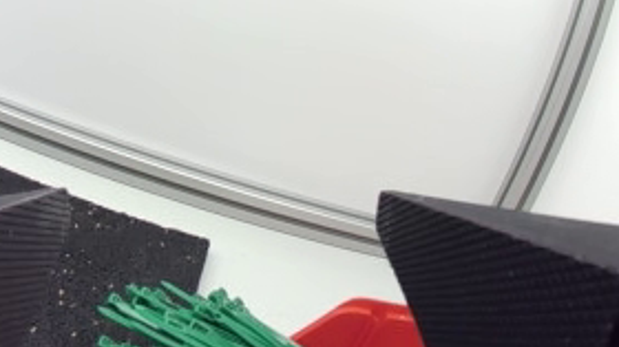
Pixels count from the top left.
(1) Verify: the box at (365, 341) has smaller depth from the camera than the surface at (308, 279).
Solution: yes
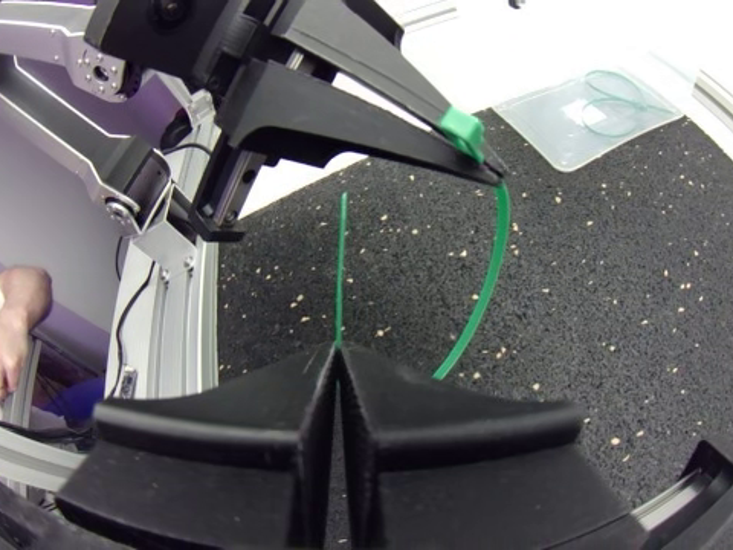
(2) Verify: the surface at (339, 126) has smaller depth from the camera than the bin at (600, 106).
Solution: yes
